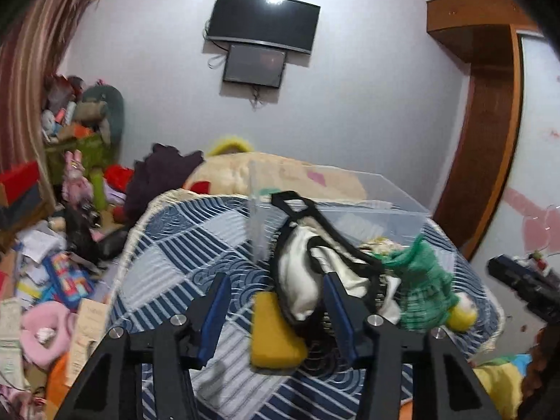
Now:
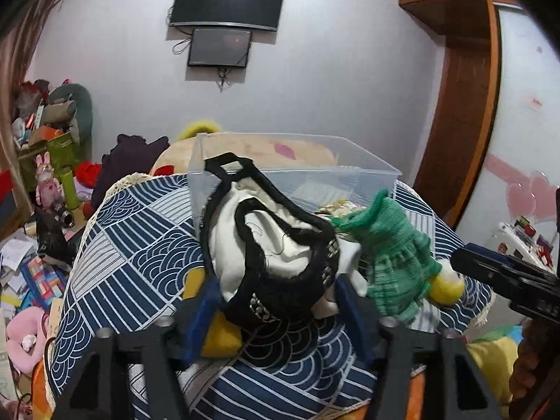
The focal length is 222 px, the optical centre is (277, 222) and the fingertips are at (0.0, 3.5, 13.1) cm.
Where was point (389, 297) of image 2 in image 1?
[418, 322]
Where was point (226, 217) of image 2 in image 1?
[295, 250]
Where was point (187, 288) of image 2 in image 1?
[255, 309]
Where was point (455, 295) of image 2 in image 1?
[468, 323]
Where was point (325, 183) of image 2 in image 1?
[362, 218]
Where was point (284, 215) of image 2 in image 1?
[342, 251]
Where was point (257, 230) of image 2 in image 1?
[327, 263]
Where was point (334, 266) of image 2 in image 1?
[383, 295]
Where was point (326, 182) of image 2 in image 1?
[363, 217]
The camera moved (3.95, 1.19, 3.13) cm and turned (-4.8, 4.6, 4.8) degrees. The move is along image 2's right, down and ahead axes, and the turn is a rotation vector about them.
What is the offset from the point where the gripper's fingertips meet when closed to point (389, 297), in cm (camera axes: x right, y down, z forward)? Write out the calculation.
Same point in image 1: (418, 322)
Lens distortion: too large to triangulate
Depth by eye ~ 14.8 cm
Right of the camera ~ 8.6 cm
Down from the camera ~ 5.8 cm
Offset = (right, down, depth) - fingertips = (8.6, 5.8, 14.8) - (0.0, 3.5, 13.1) = (8.6, 2.3, 1.7) cm
Would the fingertips close on that exact spot? no
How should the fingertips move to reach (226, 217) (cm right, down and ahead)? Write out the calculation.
Same point in image 1: (295, 250)
Lens distortion: small
With the camera's turn undone = (295, 250) rotated by (4.8, -4.6, -4.8) degrees = (279, 230)
Shift in x = 279 - 226 = 53 px
Pixels from centre = 279 - 277 = 2 px
Depth = (focal length * move right - pixels from centre * move ahead) / shift = (222 * 3.95 - 2 * 3.13) / 53 = (876.9 - 6.26) / 53 = 870.64 / 53 = 16.4 cm
Right of the camera = (x - centre x) * depth / focal length = (226 - 277) * 16.4 / 222 = -3.8 cm
Down from the camera = (y - centre y) * depth / focal length = (217 - 222) * 16.4 / 222 = -0.4 cm
Offset = (right, down, depth) - fingertips = (-3.8, -0.4, 16.4) - (0.0, 3.5, 13.1) = (-3.8, -3.9, 3.3) cm
Would the fingertips close on that exact spot? no
